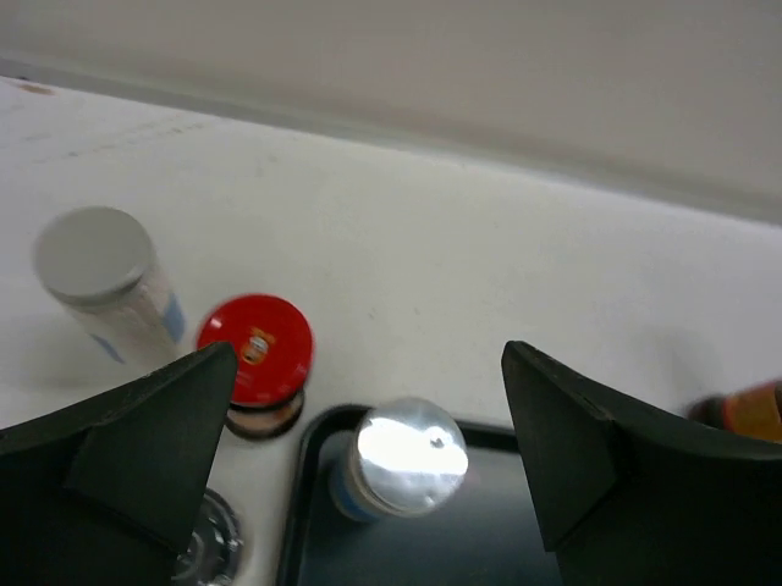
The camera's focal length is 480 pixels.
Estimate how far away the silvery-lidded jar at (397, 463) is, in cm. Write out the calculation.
True size ≈ 5.7 cm
Opposite edges: (353, 437), (450, 495)
Size in pixels = √((450 − 353)² + (495 − 437)²) = 113 px
Depth = focal length × true size ÷ size in pixels = 480 × 5.7 ÷ 113 = 24.2 cm
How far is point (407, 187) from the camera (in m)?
0.519
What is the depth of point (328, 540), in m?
0.351
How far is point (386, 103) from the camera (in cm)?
51.9
